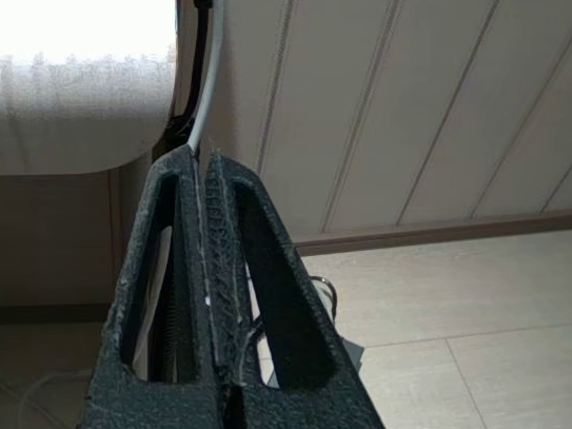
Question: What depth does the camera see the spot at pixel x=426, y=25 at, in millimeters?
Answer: ~819 mm

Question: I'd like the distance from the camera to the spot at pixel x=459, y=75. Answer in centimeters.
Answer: ~89.4 cm

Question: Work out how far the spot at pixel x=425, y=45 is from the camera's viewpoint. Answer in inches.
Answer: ~33.2 in

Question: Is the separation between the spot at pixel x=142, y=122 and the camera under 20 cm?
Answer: no

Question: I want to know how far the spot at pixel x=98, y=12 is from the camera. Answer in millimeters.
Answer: ~271 mm

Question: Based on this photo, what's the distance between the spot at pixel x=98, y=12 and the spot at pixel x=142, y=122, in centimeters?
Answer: ~4.9 cm

